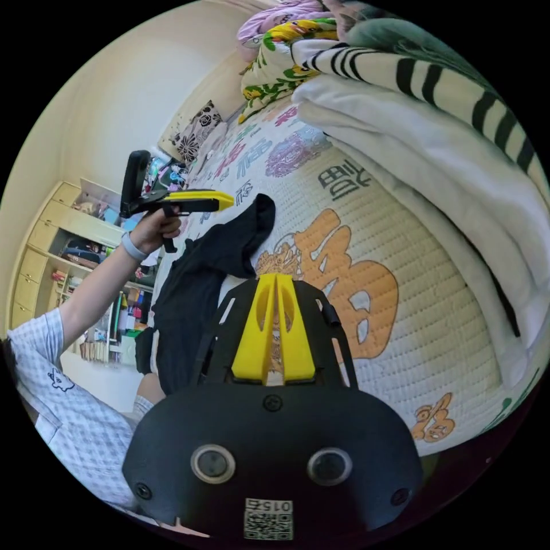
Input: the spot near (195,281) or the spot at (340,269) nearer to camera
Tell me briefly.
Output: The spot at (340,269) is closest.
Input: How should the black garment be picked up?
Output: Pinch an edge and lift gently.
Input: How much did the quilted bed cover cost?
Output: Can't tell from the photo.
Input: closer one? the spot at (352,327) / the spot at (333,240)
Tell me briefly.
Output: the spot at (352,327)
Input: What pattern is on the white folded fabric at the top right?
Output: It has black stripes.
